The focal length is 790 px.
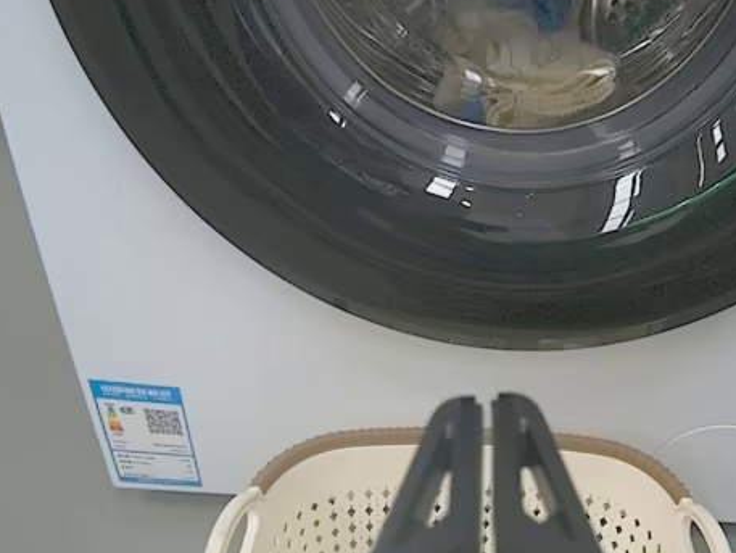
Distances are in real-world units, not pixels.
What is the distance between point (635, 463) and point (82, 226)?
0.39m

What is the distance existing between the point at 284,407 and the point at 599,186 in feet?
0.92

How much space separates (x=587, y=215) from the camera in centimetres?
44.4

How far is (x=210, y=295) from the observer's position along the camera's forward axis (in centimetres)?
54.0

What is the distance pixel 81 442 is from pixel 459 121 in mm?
461

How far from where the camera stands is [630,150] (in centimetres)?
45.3

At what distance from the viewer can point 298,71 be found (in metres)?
0.45

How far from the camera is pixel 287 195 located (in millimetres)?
459

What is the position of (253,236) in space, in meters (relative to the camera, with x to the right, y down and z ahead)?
(-0.065, -0.022, 0.472)

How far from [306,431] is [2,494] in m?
0.27

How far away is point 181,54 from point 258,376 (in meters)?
0.24

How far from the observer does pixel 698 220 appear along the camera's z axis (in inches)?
16.52

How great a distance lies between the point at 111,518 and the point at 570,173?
456 millimetres

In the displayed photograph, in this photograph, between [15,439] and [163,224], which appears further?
[15,439]

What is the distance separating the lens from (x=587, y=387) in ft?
1.77

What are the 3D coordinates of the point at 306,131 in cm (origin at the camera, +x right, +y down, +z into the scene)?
(-3.4, -8.1, 45.5)

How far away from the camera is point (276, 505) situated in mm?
520

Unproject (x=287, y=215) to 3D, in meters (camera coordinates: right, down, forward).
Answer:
(-0.045, -0.034, 0.463)

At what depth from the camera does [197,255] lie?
52.3 cm
